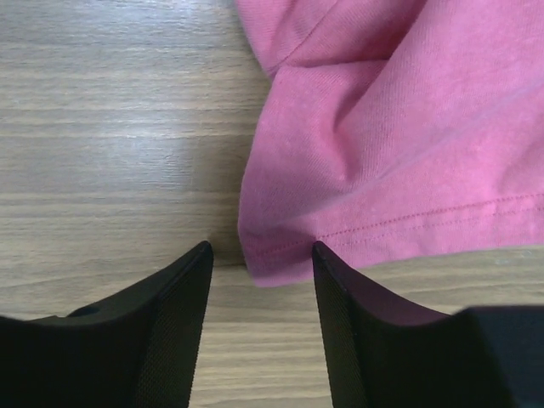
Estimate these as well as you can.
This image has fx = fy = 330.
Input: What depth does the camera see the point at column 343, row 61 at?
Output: 10.3 cm
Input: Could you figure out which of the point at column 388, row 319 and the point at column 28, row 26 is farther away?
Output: the point at column 28, row 26
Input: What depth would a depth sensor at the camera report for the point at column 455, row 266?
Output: 16.3 cm
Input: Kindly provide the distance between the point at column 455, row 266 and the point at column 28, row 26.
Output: 19.9 cm
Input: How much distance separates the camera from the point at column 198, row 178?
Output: 13.6 cm
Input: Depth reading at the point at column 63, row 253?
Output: 15.1 cm
